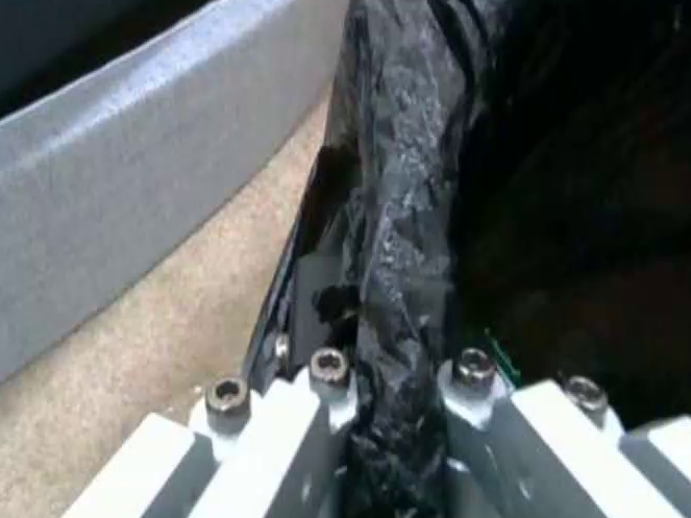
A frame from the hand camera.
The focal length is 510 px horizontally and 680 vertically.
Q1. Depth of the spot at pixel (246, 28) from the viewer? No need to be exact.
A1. ~53 cm

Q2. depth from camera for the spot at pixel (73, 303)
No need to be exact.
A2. ~50 cm

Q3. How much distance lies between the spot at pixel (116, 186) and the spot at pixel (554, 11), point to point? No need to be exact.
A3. ~42 cm

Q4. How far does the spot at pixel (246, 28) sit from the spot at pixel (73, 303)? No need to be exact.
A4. ~28 cm

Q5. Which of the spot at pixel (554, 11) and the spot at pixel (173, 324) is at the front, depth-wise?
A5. the spot at pixel (554, 11)

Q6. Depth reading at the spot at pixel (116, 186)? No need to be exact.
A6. ~47 cm

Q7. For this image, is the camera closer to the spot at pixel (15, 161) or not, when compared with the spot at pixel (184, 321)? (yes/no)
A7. yes

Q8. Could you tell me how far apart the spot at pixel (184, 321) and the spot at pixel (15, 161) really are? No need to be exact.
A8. ~20 cm

